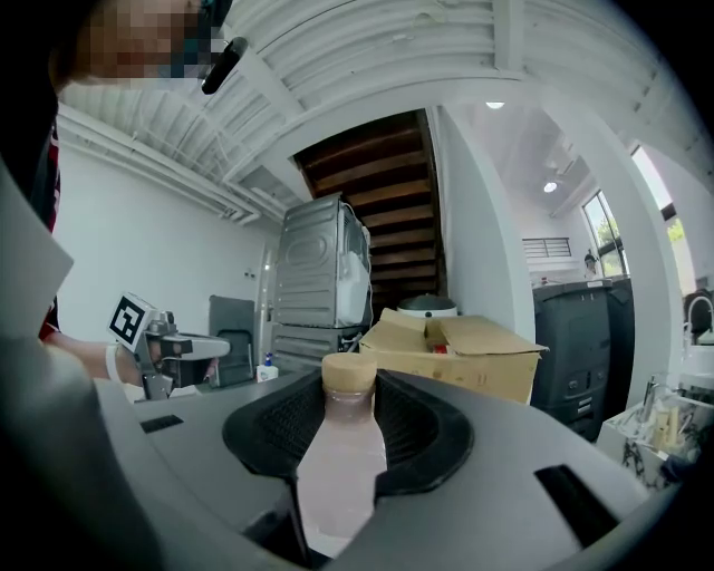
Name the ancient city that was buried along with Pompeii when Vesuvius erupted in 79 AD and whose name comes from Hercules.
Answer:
Herculaneum
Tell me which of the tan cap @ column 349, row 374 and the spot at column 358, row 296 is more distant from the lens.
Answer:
the spot at column 358, row 296
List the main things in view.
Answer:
Gripper, bottle, cardboard box, grey appliances, dark bins, windows, person
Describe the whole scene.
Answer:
A wide fisheye view shows a bottle with a tan top between black gripper fingers in a room with white walls and a white ribbed ceiling. Behind it are an open cardboard box, grey stacked appliances and the underside of dark wooden stairs. A person with a pixelated face is on the left beside a device with a black-and-white square marker, and dark bins and windows are on the right.
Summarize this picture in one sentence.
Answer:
A gripper with black fingers holds a pale bottle with a tan top in a white-walled room, with an open cardboard box and a large grey appliance behind it.
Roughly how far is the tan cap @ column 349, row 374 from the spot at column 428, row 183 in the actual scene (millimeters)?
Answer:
Around 1853 millimetres.
